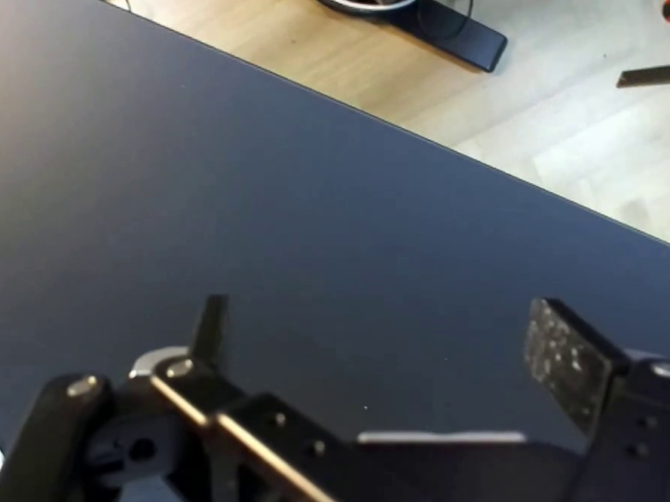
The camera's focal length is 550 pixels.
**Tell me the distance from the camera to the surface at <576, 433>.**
48.3 cm.

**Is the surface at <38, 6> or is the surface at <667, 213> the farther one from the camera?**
The surface at <667, 213>.

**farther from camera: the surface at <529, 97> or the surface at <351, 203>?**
The surface at <529, 97>.

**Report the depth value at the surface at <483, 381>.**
46.0 cm.

